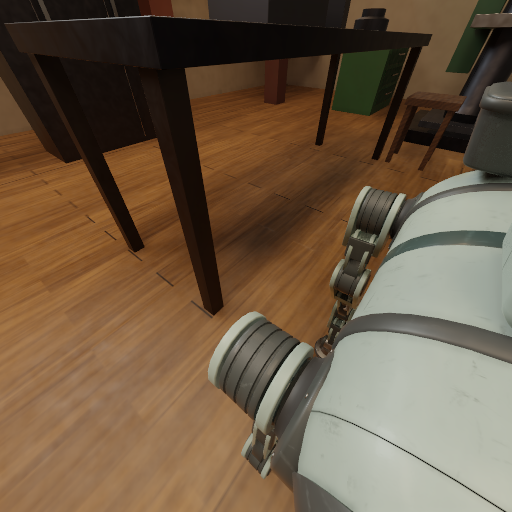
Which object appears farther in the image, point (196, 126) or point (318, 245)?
point (196, 126)

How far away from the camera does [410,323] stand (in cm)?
16.6

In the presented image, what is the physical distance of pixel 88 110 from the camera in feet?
6.461

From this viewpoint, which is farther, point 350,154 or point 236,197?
point 350,154

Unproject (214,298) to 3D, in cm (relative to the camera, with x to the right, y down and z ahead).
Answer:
(-16.1, 16.5, 87.1)

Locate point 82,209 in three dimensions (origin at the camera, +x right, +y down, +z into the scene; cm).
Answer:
(-114.8, -30.8, 148.8)

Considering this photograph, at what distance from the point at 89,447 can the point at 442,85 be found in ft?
19.697

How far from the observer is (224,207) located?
152.0 centimetres

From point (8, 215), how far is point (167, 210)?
99.3 cm

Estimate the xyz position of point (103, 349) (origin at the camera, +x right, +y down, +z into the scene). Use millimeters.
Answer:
(-562, 345, 829)

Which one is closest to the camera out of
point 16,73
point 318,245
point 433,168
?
point 318,245

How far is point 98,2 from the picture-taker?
173.5 centimetres

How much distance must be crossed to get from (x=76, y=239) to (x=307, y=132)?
260.0 centimetres

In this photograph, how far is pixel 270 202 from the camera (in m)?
1.571

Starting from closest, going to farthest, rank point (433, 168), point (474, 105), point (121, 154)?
point (433, 168), point (121, 154), point (474, 105)

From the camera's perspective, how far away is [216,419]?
680mm

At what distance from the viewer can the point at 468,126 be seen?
7.627 ft

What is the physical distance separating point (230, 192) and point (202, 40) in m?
1.286

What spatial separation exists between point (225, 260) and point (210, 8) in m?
0.925

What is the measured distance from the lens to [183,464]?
0.609m

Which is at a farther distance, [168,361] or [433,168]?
[433,168]

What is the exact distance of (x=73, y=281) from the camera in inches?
41.53

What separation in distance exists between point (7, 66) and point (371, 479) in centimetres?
272.4
